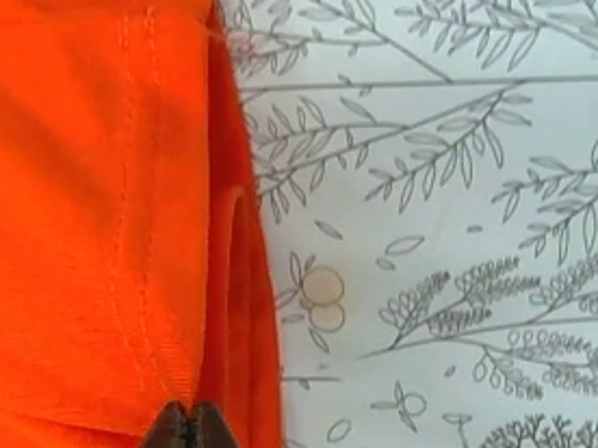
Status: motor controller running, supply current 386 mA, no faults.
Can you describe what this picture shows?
A bright orange stitched cloth lies on a white surface printed with grey leafy branches and a few pale round fruits, with the dark tip of a gripper at the bottom edge.
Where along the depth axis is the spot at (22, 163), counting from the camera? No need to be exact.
198 mm
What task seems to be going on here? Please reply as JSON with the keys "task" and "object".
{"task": "handling or folding fabric", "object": "orange cloth"}
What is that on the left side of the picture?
It is a piece of bright orange fabric with stitched edges, possibly a garment.
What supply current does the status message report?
386 mA
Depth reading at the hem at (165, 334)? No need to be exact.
187 mm
